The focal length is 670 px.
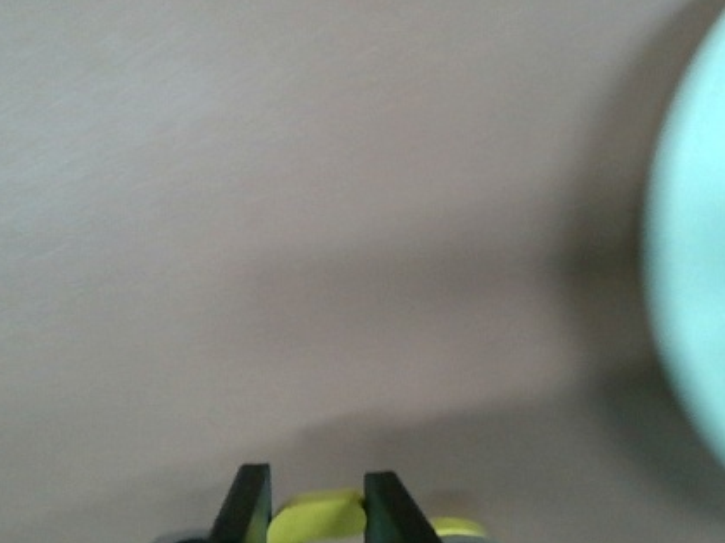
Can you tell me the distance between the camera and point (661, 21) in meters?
0.200

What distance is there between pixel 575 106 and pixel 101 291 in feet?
0.506

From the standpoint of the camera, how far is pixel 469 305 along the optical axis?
0.208 meters

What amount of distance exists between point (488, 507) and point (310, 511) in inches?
3.18

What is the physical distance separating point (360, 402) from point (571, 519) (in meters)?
0.080

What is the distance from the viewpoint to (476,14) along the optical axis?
198mm

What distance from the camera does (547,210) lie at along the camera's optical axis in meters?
0.205

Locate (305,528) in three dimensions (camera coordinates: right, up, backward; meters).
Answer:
(-0.013, -0.061, -0.159)

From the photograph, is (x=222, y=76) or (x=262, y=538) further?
(x=222, y=76)

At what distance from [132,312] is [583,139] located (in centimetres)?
14.7

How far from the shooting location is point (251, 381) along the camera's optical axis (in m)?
0.209

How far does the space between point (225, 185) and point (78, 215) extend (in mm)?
45

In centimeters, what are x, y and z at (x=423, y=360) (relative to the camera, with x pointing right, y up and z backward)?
(1.9, -2.8, -21.0)

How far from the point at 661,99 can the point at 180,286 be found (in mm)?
158

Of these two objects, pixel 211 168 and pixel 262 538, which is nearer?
pixel 262 538

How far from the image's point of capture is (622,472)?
0.711ft

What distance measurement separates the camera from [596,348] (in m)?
0.211

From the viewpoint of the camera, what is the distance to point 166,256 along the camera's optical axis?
0.666 feet

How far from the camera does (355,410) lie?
211mm

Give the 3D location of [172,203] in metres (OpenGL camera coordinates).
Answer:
(-0.057, 0.020, -0.201)
